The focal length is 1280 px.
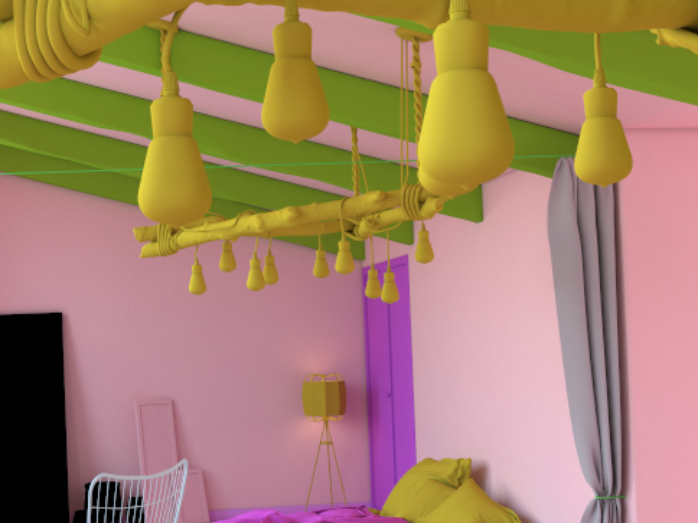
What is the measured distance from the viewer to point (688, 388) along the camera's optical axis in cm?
777

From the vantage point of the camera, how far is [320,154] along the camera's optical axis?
9.76 m

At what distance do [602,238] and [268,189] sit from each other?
4.35 metres

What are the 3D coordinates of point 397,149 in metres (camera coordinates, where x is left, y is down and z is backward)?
(-0.34, -0.81, -9.44)

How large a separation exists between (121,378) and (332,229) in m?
5.62

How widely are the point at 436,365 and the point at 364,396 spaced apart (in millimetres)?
2401

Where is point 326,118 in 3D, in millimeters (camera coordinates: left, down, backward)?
(34, -210, -1905)

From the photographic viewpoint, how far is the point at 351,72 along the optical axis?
7735 mm

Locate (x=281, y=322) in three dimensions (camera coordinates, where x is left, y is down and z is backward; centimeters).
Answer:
(70, 63, -1334)

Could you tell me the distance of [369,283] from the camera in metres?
7.73

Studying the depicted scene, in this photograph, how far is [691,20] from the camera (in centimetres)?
244

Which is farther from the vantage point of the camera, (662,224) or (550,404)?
(550,404)

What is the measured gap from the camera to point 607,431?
7675 mm

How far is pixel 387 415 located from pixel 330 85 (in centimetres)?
565

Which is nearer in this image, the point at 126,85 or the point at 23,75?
the point at 23,75

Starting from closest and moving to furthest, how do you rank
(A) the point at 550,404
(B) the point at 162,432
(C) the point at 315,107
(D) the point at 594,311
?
(C) the point at 315,107, (D) the point at 594,311, (A) the point at 550,404, (B) the point at 162,432

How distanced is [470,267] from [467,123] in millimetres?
9012

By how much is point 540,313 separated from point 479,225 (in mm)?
1342

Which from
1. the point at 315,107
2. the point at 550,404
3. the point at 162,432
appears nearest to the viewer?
the point at 315,107

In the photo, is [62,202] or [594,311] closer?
[594,311]

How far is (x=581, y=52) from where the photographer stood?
5.92 m

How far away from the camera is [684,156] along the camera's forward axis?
25.9 feet

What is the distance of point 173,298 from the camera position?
13089mm
